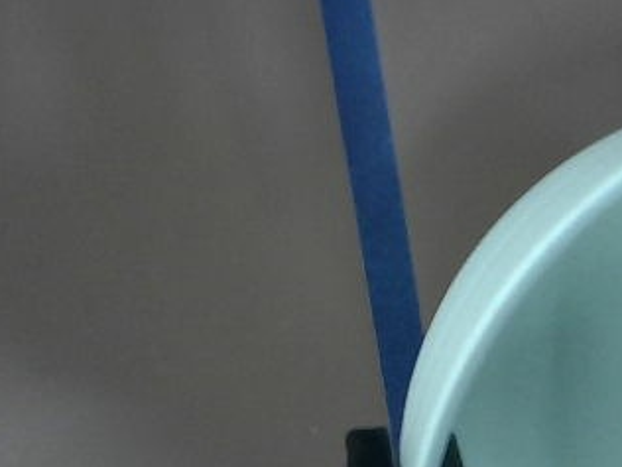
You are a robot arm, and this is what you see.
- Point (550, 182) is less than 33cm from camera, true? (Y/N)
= Y
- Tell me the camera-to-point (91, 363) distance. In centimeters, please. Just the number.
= 17.9
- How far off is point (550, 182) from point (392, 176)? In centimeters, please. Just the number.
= 3.1
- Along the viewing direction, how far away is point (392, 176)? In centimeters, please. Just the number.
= 18.2
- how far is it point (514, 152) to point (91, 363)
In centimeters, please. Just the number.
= 9.4
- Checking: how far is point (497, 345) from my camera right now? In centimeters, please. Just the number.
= 17.4
